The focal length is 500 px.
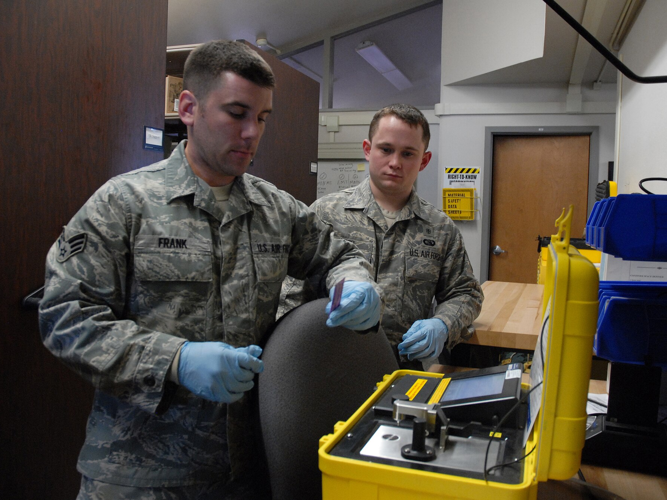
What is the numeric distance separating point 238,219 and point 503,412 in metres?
0.67

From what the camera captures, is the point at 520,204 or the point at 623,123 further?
the point at 520,204

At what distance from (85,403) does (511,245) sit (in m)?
3.64

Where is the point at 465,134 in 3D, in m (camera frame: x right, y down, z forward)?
(1.15, -1.01, 4.34)

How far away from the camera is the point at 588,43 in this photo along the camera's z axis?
10.8ft

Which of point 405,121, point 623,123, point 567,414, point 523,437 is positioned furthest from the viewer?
point 623,123

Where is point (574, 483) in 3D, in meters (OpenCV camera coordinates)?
(0.40, 0.38, 0.81)

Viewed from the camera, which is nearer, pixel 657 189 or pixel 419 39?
pixel 657 189

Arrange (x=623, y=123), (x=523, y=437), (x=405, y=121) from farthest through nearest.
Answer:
1. (x=623, y=123)
2. (x=405, y=121)
3. (x=523, y=437)

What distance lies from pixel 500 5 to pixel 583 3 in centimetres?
118

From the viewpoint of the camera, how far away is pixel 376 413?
0.68 meters

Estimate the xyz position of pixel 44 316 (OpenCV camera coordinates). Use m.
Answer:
(-0.49, 0.11, 0.87)

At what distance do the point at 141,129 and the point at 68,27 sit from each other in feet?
1.36

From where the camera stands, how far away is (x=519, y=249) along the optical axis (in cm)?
440

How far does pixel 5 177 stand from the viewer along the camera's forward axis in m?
1.52

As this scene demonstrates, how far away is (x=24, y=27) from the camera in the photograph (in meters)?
1.55

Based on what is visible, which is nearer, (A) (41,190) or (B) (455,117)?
(A) (41,190)

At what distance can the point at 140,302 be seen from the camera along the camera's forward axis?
0.96 metres

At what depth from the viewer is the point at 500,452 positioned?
57 centimetres

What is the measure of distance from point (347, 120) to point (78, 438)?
3.77 metres

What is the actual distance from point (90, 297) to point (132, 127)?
1.23 metres

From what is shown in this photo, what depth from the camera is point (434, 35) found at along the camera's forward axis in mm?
5199

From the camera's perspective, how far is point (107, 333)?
86 cm
